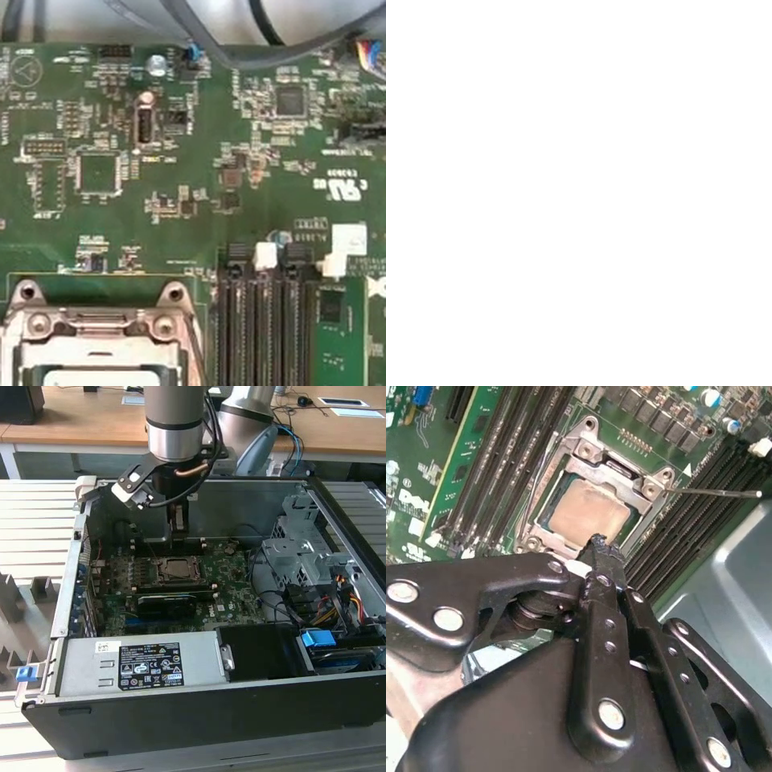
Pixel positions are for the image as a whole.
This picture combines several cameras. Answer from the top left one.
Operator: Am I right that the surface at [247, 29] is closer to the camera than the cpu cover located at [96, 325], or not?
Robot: No
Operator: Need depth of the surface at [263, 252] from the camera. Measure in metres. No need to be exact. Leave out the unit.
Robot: 0.21
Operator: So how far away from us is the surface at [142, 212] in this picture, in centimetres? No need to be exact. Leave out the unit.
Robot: 23
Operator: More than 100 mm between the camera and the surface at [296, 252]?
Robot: Yes
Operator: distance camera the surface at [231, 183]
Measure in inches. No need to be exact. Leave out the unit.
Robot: 9
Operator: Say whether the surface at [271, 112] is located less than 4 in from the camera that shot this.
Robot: No
